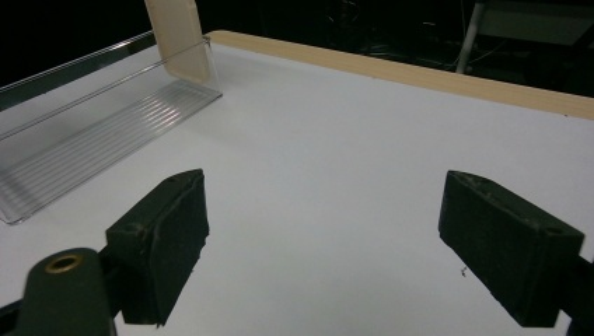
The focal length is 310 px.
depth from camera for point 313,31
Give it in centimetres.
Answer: Roughly 154.0 centimetres.
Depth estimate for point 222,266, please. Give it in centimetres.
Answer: Roughly 21.2 centimetres.
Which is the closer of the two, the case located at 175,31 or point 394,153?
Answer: Point 394,153.
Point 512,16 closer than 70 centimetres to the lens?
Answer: No.
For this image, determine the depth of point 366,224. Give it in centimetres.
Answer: Roughly 22.7 centimetres.
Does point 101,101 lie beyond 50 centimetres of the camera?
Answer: No.
